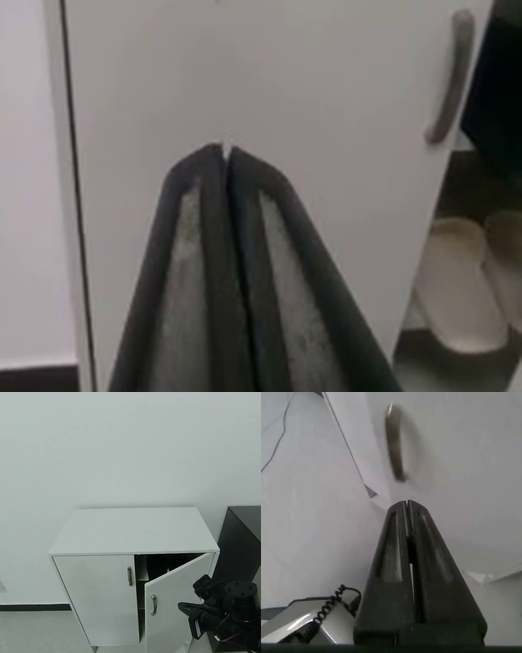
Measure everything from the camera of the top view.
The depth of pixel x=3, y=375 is 1226mm.
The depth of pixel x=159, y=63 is 567mm.
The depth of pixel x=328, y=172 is 665mm.
